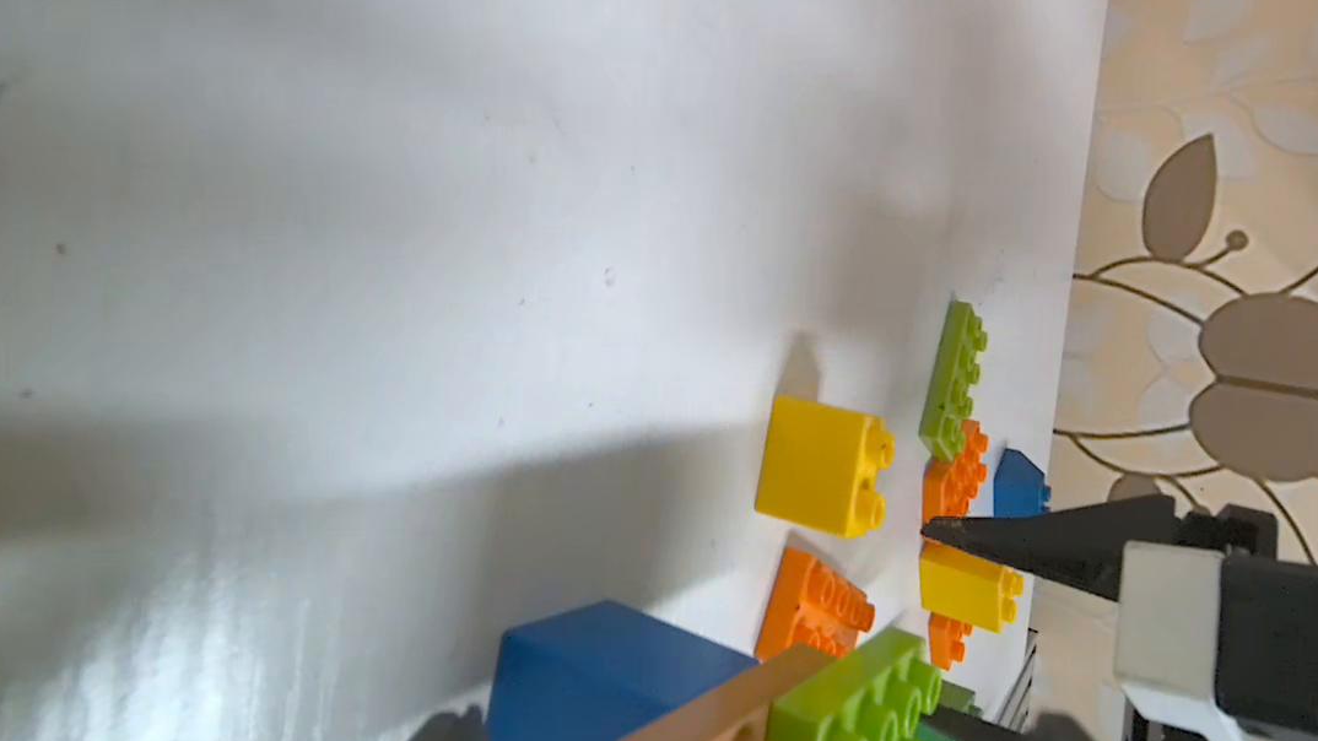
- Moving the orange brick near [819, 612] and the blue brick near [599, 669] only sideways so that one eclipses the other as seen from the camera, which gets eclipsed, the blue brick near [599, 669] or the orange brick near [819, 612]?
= the orange brick
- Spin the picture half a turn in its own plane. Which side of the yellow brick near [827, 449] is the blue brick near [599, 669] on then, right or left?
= right
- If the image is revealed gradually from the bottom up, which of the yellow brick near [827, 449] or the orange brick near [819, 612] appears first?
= the orange brick
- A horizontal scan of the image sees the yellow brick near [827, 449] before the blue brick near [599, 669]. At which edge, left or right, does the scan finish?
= left
